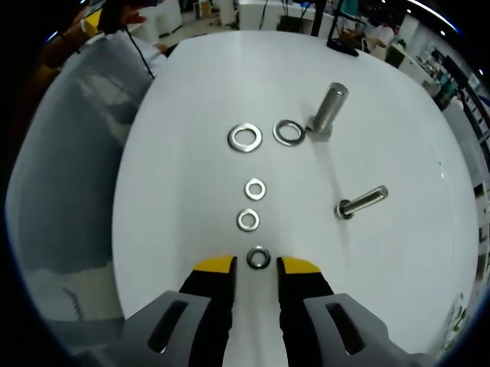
Relative to the camera, the silver washer at (239, 147) sits at a depth of one hundred fifty-six millimetres.
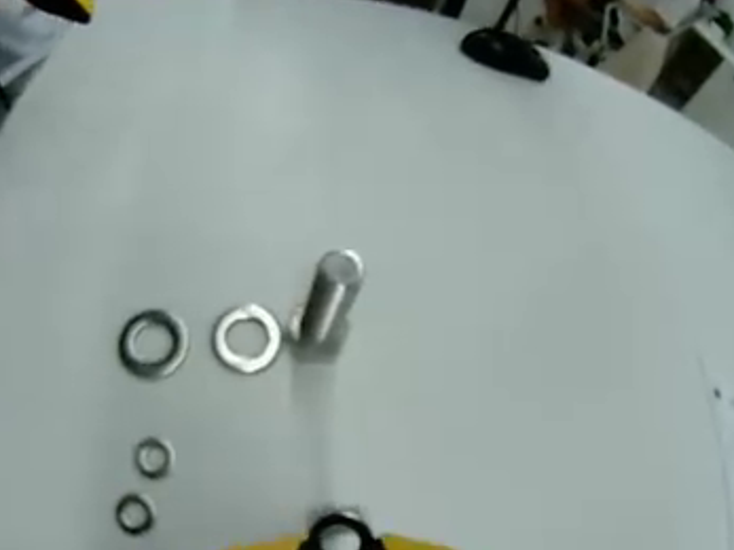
Relative to the camera, the small washer at (250, 314) sits at a depth of two hundred twenty-seven millimetres.
